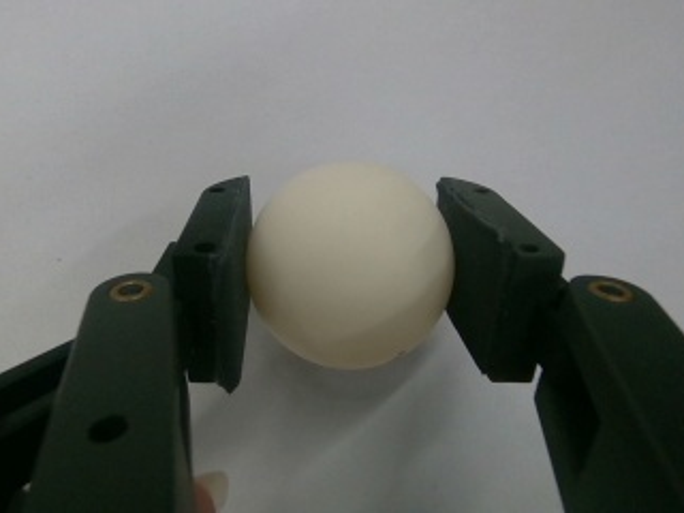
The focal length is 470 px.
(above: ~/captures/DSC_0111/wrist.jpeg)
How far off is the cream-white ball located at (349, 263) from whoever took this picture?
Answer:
7.3 centimeters.
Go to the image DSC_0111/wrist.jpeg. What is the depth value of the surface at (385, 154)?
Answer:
13.1 centimeters.
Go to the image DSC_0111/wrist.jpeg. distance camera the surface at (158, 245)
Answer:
11.1 centimeters.
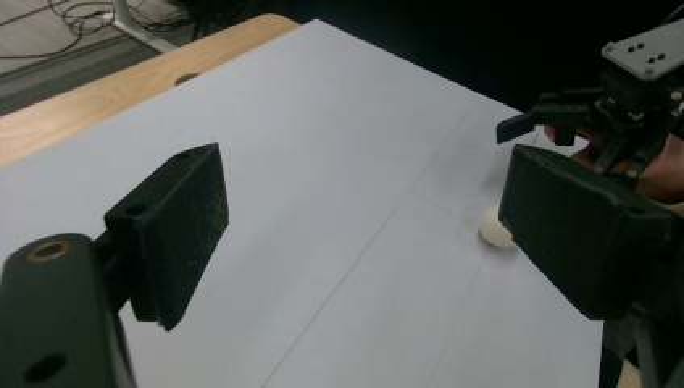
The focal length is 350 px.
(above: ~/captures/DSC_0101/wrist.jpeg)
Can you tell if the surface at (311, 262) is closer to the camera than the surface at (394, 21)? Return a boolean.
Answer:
True
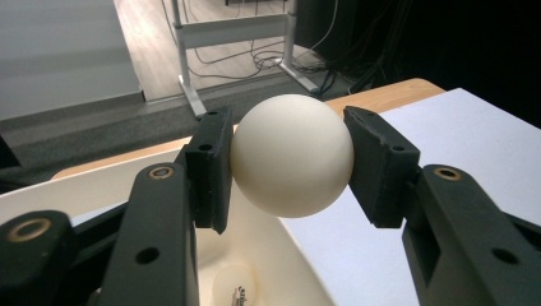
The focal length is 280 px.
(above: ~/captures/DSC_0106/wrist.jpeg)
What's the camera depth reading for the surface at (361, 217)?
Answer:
34.7 centimeters.
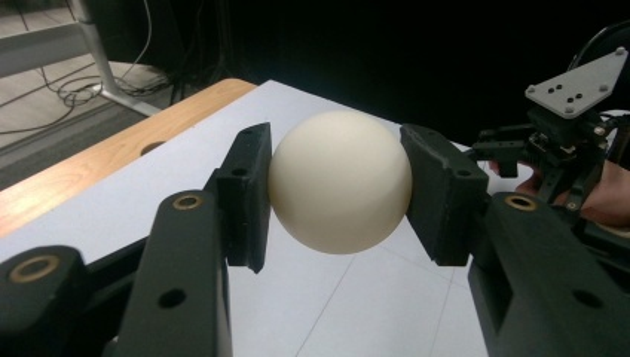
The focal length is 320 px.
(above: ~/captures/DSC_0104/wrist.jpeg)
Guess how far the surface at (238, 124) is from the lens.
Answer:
49.4 centimeters.
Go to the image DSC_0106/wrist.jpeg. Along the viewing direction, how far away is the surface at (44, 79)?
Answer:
145.4 centimeters.
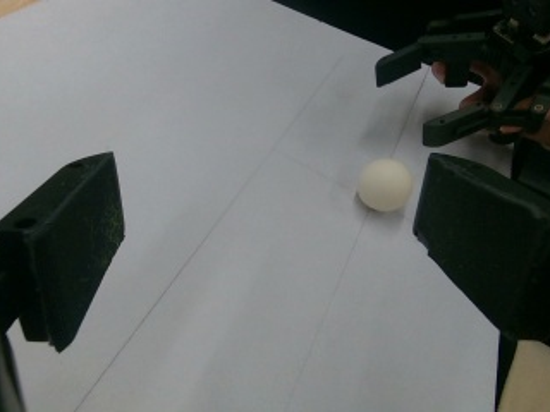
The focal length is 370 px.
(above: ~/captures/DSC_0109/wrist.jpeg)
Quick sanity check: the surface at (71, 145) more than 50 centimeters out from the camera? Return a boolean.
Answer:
False
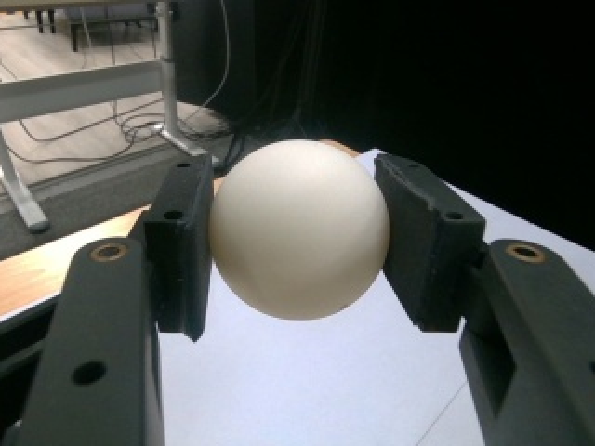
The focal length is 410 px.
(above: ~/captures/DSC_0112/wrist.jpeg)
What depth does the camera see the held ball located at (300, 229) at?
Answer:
9.3 centimeters.
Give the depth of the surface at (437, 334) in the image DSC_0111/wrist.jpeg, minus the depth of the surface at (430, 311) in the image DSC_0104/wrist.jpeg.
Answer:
-17.4 centimeters.
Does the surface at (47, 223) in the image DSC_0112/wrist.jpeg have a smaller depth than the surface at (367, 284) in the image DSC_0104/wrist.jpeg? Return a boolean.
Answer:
False
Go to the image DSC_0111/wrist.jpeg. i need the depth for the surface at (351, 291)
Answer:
7.3 centimeters.
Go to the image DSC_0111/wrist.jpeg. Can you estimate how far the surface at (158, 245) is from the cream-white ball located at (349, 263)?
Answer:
5.9 centimeters.
